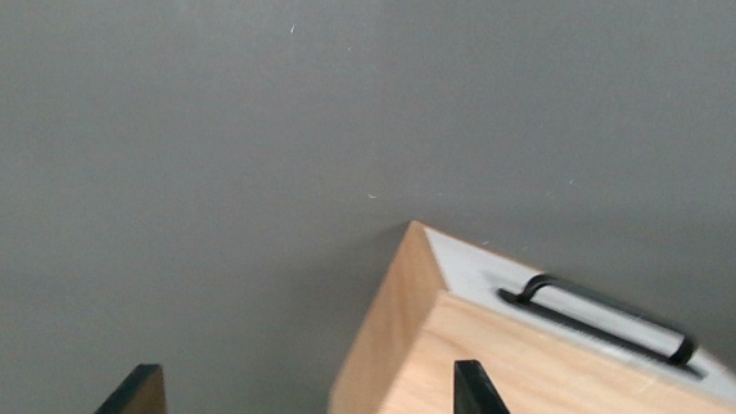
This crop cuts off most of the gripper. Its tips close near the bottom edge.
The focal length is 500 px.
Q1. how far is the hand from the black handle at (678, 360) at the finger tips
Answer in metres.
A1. 0.434 meters

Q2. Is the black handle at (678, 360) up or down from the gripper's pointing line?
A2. down

